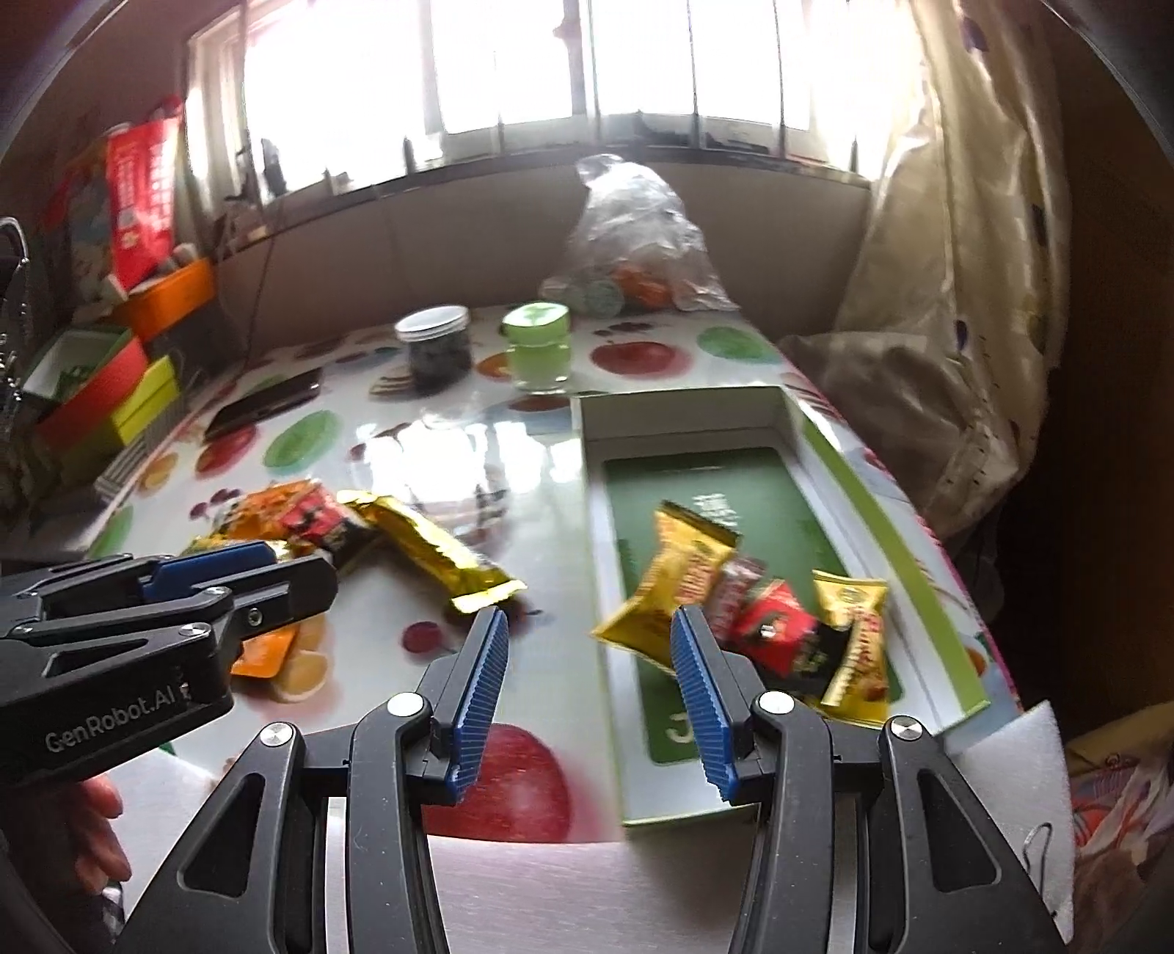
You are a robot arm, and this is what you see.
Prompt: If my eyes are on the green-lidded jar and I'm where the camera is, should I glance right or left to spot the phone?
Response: left

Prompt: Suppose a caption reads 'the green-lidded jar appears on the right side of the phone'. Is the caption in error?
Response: no

